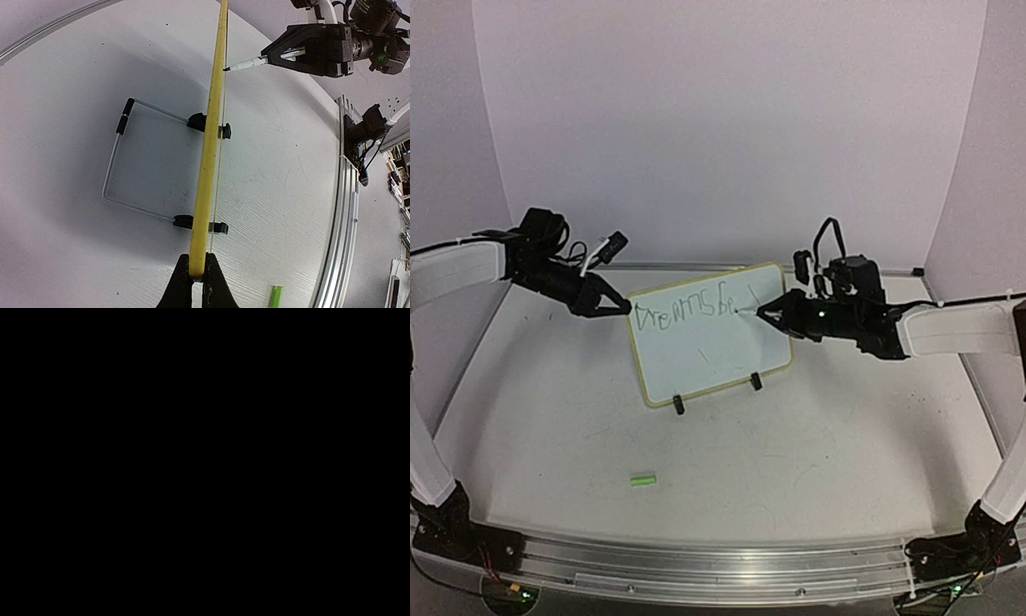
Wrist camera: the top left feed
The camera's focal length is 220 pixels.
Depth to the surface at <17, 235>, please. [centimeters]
approx. 18.2 centimeters
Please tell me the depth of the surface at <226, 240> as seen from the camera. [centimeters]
approx. 29.4 centimeters
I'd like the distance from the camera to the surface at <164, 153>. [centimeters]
approx. 31.2 centimeters
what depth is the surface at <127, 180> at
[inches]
approx. 10.7 inches
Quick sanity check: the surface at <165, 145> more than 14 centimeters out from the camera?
yep
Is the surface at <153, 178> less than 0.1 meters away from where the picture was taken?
nope
